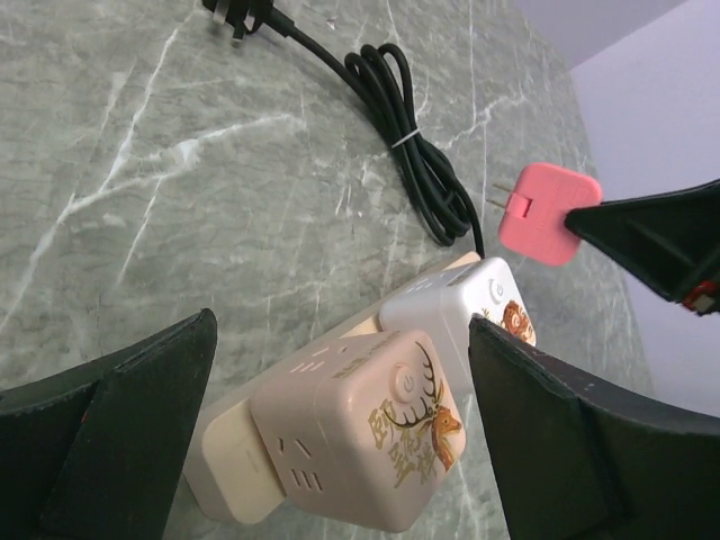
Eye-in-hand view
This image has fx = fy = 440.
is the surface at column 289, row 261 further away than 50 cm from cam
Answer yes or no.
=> No.
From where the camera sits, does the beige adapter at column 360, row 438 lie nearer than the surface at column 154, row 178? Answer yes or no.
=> Yes.
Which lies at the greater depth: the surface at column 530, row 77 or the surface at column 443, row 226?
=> surface at column 530, row 77
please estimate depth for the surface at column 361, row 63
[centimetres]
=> 31.3
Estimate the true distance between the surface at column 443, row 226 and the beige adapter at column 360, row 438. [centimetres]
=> 24.3
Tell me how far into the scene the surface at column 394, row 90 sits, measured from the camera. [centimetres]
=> 31.9
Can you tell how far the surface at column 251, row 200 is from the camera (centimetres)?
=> 24.6
